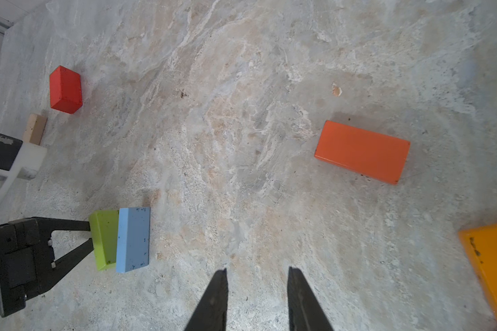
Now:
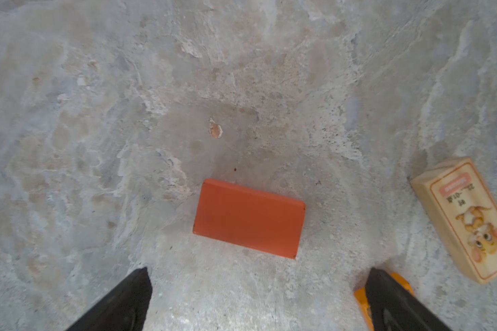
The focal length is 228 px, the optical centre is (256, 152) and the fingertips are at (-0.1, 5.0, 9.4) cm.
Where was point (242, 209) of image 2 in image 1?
[354, 141]
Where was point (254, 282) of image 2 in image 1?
[357, 207]
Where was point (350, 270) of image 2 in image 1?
[455, 212]
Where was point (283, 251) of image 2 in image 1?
[386, 177]
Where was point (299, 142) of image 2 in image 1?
[409, 98]
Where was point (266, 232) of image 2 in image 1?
[372, 160]
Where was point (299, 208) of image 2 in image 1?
[404, 145]
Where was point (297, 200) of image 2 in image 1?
[402, 139]
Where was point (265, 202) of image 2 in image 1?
[373, 137]
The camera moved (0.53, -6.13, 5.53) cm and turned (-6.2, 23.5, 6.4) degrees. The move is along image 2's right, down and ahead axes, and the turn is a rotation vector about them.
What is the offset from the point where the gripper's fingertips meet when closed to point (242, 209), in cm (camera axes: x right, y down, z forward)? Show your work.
Match in image 1: (354, 141)
Lens distortion: small
Without the rotation = (354, 141) rotated by (6.2, -23.5, -6.4) degrees = (253, 113)
Shift in y = 113 - 209 = -96 px
Pixels from centre = 113 - 152 = -39 px
Depth = (focal length * move down - pixels from centre * move ahead) / shift = (228 * (-6.13) - (-39) * 5.53) / (-96) = (-1397.64 - (-215.67)) / (-96) = -1181.97 / (-96) = 12.3 cm
Right of the camera: about -0.8 cm
Down from the camera: about 2.9 cm
Offset = (right, down, depth) - fingertips = (-0.8, 2.9, 12.3) - (-0.1, 5.0, 9.4) = (-0.7, -2.1, 2.9) cm
If I closed now, would that point be between the fingertips? no
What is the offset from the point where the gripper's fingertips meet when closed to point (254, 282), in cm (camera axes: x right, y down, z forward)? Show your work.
Match in image 1: (357, 207)
Lens distortion: small
Without the rotation = (357, 207) rotated by (6.2, -23.5, -6.4) degrees = (260, 172)
Shift in y = 172 - 282 = -110 px
Pixels from centre = 172 - 152 = 20 px
Depth = (focal length * move down - pixels from centre * move ahead) / shift = (228 * (-6.13) - 20 * 5.53) / (-110) = (-1397.64 - 110.6) / (-110) = -1508.24 / (-110) = 13.7 cm
Right of the camera: about -0.1 cm
Down from the camera: about 7.3 cm
Offset = (right, down, depth) - fingertips = (-0.1, 7.3, 13.7) - (-0.1, 5.0, 9.4) = (0.0, 2.3, 4.3) cm
If I closed now, would that point be between the fingertips? no
